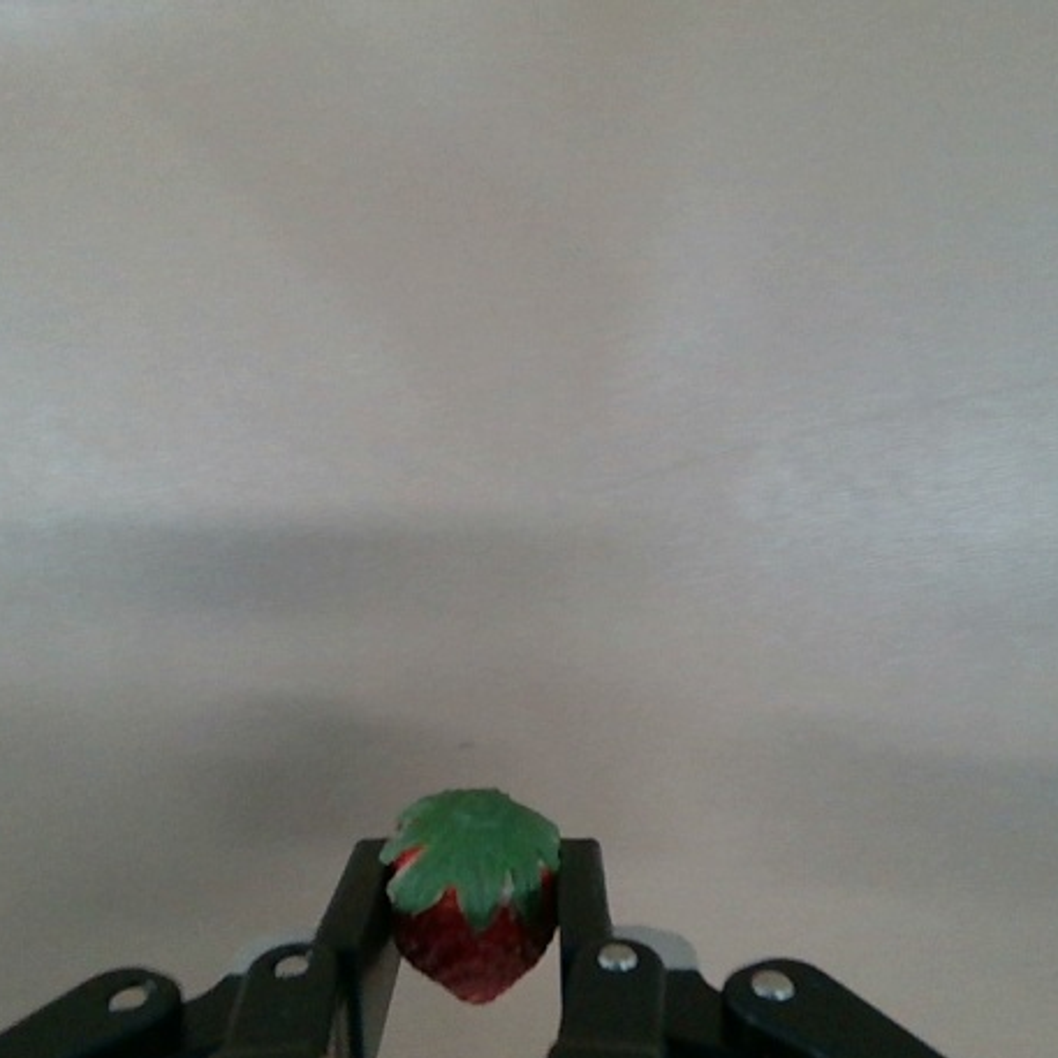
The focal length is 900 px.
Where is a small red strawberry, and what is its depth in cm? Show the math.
Position in the image: (471, 855)
Opposite edges: (471, 790), (471, 1001)
Span in the image = 1001 − 790 = 211 px
Real span ≈ 3.3 cm
Depth = focal length × real span ÷ span in the image = 900 × 3.3 ÷ 211 = 14.1 cm
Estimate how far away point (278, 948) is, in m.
0.120
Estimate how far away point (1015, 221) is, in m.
0.260
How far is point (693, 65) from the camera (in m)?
0.267
